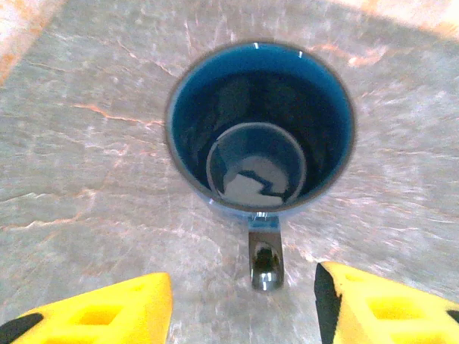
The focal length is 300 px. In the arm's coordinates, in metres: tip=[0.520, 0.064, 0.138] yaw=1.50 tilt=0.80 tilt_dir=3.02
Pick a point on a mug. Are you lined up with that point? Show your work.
Mug: pixel (260, 126)
Spot straight below the gripper: (237, 277)
Gap right in the image ≈ 0.017 m
Gap up in the image ≈ 0.104 m
Image right, in the arm's axes = (cos(yaw), sin(yaw)) = (cos(1.50), sin(1.50)) = (0.071, 0.997)
Image up, in the arm's axes = (-sin(yaw), cos(yaw)) = (-0.997, 0.071)
Move = gap right × image right + gap up × image up = 0.017 × (0.071, 0.997) + 0.104 × (-0.997, 0.071) = (-0.102, 0.024) m
Goal = tip + move = (0.520, 0.064) + (-0.102, 0.024) = (0.418, 0.088) m
Length of the move = √((-0.102)² + 0.024²) = 0.105 m
Lined up (within 0.02 m)? 0.105 ≥ 0.02, so no
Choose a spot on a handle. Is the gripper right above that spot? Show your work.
Handle: pixel (266, 266)
Spot straight below the gripper: (237, 277)
Gap right in the image ≈ 0.011 m
Gap up in the image ≈ 0.005 m
Image right, in the arm's axes = (cos(yaw), sin(yaw)) = (cos(1.50), sin(1.50)) = (0.071, 0.997)
Image up, in the arm's axes = (-sin(yaw), cos(yaw)) = (-0.997, 0.071)
Move = gap right × image right + gap up × image up = 0.011 × (0.071, 0.997) + 0.005 × (-0.997, 0.071) = (-0.004, 0.011) m
Goal = tip + move = (0.520, 0.064) + (-0.004, 0.011) = (0.516, 0.075) m
Length of the move = √((-0.004)² + 0.011²) = 0.012 m
Lined up (within 0.02 m)? 0.012 < 0.02, so yes
